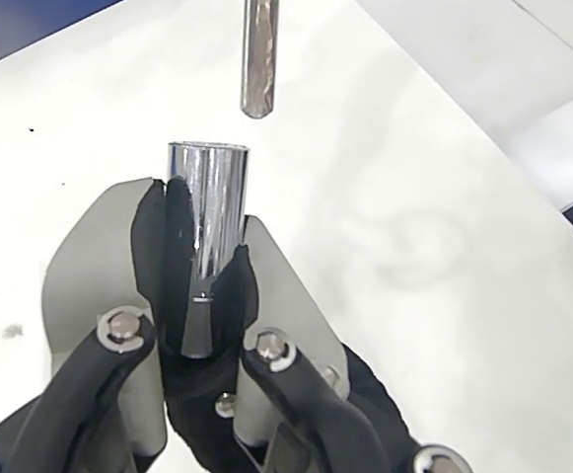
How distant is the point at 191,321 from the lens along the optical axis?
105 millimetres

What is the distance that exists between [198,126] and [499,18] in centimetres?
115.1

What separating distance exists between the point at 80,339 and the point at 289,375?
3.9 centimetres

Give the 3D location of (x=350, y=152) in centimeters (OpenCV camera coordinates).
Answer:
(5.2, -6.9, 40.3)

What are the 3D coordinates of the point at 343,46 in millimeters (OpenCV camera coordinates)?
(54, -180, 459)

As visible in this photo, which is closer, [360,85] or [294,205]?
[294,205]

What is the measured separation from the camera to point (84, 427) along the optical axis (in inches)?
2.68

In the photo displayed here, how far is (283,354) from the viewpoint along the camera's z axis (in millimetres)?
88

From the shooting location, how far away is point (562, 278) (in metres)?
0.34

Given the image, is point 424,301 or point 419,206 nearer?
point 424,301

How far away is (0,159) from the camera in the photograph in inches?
17.61

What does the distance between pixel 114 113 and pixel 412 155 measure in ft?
0.94

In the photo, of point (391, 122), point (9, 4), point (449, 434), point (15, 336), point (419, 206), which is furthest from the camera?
point (9, 4)

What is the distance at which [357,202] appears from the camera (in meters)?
0.38

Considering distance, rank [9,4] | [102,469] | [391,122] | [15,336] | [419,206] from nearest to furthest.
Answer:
[102,469], [15,336], [419,206], [391,122], [9,4]

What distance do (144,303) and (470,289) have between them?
29.6 cm

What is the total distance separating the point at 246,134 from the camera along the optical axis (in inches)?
16.72

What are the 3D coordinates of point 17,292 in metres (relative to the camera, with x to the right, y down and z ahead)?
(-0.204, 0.044, 0.333)

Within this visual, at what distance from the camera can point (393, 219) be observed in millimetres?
371

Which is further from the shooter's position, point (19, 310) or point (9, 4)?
point (9, 4)

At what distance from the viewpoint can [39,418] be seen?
6.7 centimetres

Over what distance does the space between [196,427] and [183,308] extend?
2.7 centimetres

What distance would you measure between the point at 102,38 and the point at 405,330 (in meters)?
0.45
